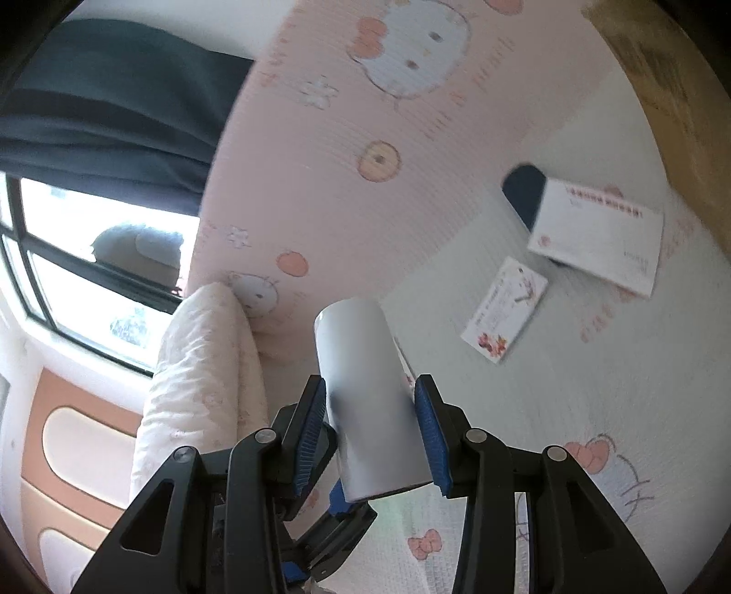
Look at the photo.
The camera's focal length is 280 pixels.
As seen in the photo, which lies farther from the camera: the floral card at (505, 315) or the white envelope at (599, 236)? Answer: The floral card
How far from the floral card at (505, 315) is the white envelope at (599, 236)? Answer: 13.6 centimeters
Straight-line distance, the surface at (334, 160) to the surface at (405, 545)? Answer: 57.3 centimeters
